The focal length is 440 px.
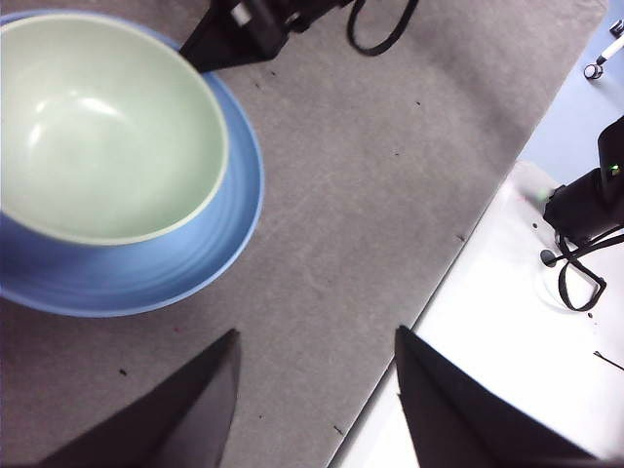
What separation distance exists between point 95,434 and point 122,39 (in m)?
0.263

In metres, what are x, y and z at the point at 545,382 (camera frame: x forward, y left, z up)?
(0.409, -0.208, -0.136)

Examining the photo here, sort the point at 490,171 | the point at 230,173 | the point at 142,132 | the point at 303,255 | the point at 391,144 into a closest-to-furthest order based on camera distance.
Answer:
the point at 142,132, the point at 230,173, the point at 303,255, the point at 391,144, the point at 490,171

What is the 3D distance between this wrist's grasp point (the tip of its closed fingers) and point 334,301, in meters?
0.250

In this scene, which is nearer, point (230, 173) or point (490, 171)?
point (230, 173)

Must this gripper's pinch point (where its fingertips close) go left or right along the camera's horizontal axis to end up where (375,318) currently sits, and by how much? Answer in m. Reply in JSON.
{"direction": "right", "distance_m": 0.047}

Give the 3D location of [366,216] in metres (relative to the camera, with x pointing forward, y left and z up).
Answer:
(0.415, -0.044, 0.017)

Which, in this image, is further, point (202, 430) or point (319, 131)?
point (319, 131)

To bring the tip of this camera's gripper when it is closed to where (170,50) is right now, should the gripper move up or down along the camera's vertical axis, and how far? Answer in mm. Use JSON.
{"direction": "up", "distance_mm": 146}

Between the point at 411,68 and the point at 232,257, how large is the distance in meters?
0.339

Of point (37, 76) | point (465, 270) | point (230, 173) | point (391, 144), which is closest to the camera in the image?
point (37, 76)

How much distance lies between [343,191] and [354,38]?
0.199 m

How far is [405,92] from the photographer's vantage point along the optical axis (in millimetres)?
497

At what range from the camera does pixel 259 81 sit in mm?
429

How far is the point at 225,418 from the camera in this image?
10.7cm

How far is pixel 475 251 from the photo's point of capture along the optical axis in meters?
0.442

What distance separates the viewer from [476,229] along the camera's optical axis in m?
0.454

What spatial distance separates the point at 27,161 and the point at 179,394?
25.6 cm

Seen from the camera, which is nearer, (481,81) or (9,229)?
(9,229)

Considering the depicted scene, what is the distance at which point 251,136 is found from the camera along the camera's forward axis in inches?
13.81

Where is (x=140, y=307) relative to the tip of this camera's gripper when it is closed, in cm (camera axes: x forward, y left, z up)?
(15.3, 11.2, -1.6)

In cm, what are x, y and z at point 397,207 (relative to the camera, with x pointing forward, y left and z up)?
(43.2, -7.6, 2.7)

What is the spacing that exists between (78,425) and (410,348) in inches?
10.35

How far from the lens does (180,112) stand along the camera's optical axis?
0.979 feet

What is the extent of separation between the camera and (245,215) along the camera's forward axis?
32.7 cm

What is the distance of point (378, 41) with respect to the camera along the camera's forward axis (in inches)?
20.21

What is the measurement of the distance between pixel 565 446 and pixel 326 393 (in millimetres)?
287
